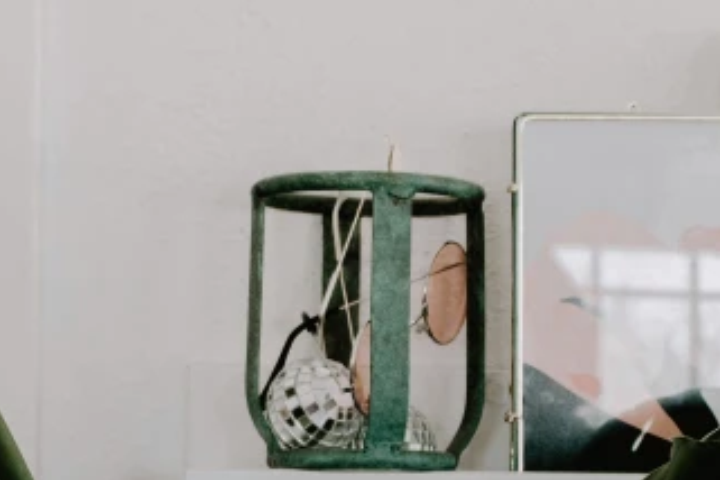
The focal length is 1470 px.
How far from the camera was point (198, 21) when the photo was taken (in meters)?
1.03

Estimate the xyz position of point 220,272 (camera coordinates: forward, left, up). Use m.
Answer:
(1.02, 0.10, -0.02)

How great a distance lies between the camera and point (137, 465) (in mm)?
1007

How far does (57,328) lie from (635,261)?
395 mm

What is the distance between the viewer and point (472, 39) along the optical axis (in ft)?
3.40

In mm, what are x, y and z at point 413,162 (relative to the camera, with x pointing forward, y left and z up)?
(1025, -37, 54)

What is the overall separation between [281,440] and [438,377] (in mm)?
161

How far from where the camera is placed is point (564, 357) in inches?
36.7

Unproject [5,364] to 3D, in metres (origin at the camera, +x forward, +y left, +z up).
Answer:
(0.99, 0.24, -0.08)

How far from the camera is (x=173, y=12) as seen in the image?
1029 millimetres

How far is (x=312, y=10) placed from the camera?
1.03 m

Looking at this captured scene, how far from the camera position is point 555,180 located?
0.95 metres

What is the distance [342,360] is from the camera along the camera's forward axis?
0.94 meters

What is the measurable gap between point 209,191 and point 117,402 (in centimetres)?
16

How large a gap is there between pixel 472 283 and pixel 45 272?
299 mm

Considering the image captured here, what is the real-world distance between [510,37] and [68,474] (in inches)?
17.1

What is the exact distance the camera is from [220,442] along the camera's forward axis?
3.26 ft

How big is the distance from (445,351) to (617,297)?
0.14 metres
